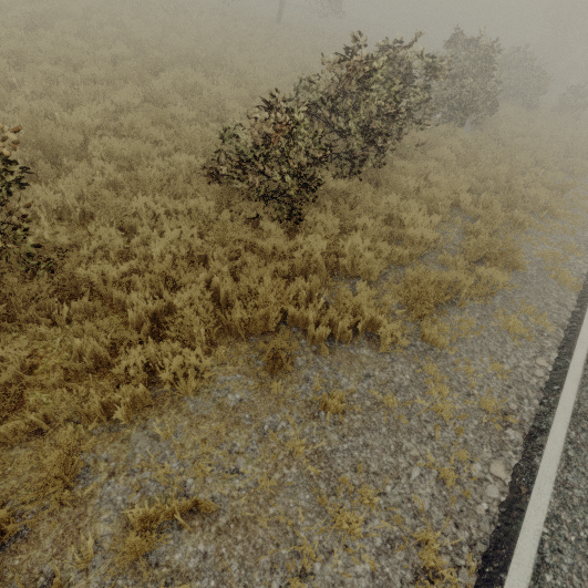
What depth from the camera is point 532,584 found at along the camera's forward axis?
2.97 m

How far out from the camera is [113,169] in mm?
6610

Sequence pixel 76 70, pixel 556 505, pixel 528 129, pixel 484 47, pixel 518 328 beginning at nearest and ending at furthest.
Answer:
pixel 556 505
pixel 518 328
pixel 76 70
pixel 484 47
pixel 528 129

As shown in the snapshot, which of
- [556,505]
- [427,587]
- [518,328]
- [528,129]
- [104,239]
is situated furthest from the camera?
[528,129]

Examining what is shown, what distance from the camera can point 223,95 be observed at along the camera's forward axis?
1106cm

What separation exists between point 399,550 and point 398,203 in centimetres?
713

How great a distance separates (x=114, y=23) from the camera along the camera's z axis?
15.8 meters

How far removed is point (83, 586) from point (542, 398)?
5.45 meters

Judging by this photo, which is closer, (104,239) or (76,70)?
(104,239)

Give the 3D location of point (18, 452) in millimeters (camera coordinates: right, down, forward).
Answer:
(-2464, 1422, 3340)

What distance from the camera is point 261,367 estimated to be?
13.0ft

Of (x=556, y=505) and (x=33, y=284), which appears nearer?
(x=556, y=505)

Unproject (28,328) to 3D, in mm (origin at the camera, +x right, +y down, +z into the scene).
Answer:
(-3019, 391, 4242)

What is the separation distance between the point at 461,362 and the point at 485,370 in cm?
34

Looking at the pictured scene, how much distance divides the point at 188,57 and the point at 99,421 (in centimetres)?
1383

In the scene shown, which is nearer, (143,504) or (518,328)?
(143,504)

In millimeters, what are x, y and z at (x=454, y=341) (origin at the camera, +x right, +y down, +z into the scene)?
(2479, 729, 5299)

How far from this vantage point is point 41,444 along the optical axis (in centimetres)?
338

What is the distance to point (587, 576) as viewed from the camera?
307 cm

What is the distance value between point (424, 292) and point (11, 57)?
12150 millimetres

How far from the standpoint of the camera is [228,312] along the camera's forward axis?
499 cm

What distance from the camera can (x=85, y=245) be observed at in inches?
190
